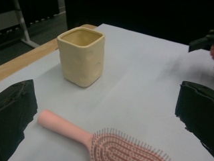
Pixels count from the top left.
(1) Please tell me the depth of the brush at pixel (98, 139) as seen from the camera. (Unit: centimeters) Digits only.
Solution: 23.1
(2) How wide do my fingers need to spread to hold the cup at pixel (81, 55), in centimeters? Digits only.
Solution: 9.9
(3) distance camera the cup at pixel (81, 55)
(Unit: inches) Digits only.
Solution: 11.1
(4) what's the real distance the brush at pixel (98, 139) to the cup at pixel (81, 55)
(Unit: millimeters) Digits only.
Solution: 152
